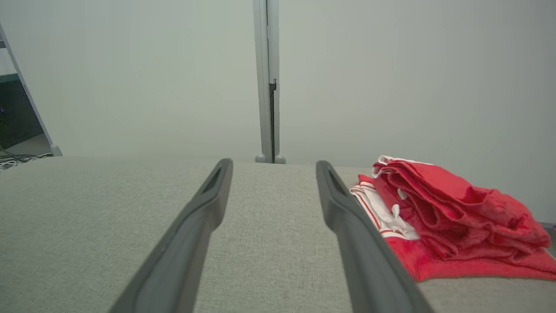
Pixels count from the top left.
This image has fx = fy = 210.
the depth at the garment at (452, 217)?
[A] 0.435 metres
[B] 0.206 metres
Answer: [B]
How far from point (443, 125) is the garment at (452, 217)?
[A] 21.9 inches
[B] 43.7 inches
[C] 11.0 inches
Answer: [A]
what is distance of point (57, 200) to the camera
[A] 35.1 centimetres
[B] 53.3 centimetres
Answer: [A]
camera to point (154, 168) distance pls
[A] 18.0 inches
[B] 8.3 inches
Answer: [A]
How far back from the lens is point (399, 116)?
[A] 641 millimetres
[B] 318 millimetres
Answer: [A]
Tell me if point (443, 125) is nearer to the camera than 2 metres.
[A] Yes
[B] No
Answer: [A]
